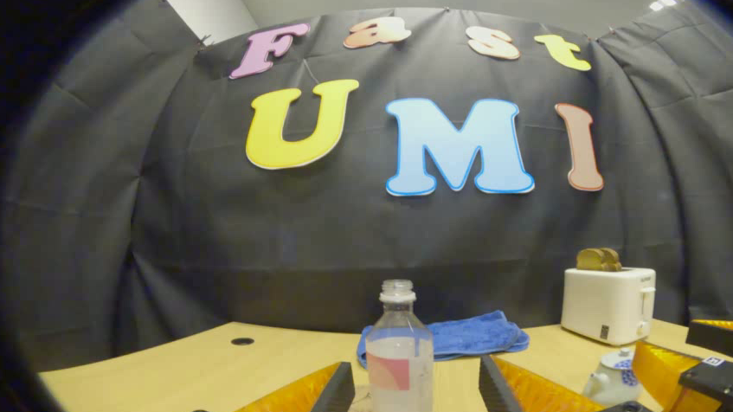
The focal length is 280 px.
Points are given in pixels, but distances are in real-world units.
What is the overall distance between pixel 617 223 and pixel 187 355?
1.181 m

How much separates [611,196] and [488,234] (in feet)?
1.420

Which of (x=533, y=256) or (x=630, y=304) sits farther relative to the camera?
(x=533, y=256)

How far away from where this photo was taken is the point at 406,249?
653 mm

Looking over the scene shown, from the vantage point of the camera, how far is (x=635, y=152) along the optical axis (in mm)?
571

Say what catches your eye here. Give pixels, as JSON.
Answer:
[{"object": "uncapped water bottle", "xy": [399, 376]}, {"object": "tabletop", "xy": [157, 376]}]

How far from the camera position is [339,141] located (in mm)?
756

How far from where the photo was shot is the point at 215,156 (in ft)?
2.744

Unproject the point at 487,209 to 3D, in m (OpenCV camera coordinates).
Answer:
(0.298, 0.005, 0.638)

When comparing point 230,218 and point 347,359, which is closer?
point 347,359

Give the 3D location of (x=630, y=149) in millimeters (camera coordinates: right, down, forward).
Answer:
(838, -263, 580)

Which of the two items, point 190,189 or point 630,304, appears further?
point 190,189

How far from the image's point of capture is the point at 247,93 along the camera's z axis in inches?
34.91

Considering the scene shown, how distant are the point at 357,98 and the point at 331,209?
39.1cm

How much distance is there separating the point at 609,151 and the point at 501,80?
16.94 inches

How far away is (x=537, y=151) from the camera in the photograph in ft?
2.132

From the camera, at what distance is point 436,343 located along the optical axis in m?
0.473

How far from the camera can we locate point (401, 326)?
0.216 meters
